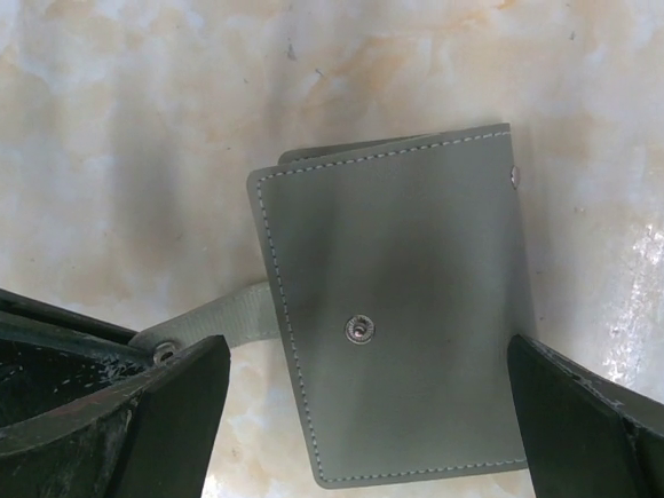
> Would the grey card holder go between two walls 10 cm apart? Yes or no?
yes
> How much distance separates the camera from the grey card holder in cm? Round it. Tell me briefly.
I'd estimate 14 cm.
